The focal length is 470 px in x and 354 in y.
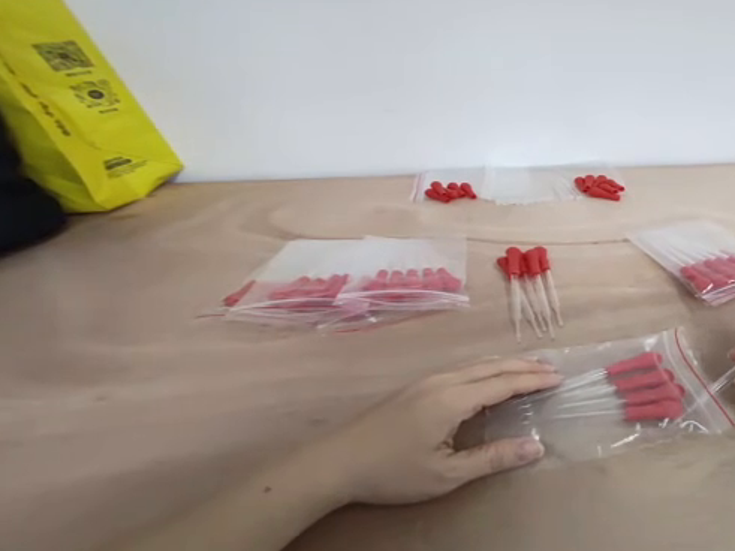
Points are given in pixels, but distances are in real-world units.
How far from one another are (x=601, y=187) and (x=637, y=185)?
0.182 ft

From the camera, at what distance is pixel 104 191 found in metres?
0.69

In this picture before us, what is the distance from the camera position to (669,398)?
265mm

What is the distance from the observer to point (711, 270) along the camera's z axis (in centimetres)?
32.8

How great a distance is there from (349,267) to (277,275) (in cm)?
5.9

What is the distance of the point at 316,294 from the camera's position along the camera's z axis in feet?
1.41

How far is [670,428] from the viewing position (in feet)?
0.82

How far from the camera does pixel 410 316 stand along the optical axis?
1.333 feet

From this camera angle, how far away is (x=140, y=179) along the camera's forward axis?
751 millimetres

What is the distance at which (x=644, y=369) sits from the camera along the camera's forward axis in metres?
0.29

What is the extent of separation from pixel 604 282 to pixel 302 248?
28.9 centimetres

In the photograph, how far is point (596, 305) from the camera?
361 mm

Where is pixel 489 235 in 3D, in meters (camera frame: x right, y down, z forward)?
(0.119, -0.052, 0.488)

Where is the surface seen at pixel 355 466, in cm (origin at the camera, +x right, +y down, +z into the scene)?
(0.0, 12.0, 27.0)

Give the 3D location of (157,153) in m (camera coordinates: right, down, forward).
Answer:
(-0.260, -0.220, 0.752)

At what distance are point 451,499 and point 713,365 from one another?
0.614 ft

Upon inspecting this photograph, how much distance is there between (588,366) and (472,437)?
0.306ft
